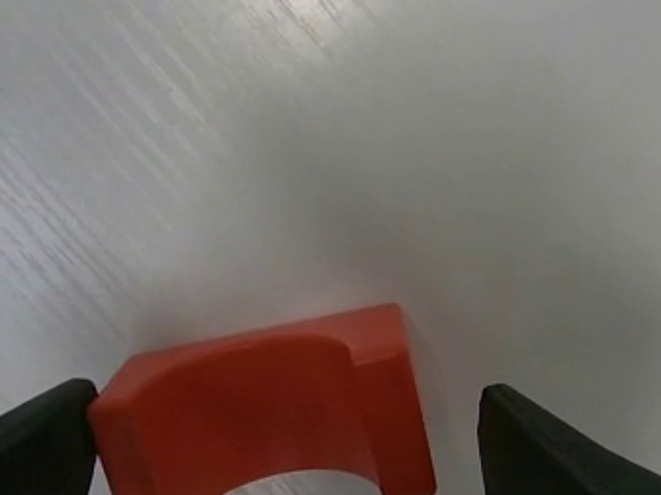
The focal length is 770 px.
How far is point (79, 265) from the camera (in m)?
0.158
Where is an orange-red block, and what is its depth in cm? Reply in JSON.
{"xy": [200, 419], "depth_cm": 14.8}
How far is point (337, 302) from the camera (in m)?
0.158
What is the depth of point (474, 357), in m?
0.159
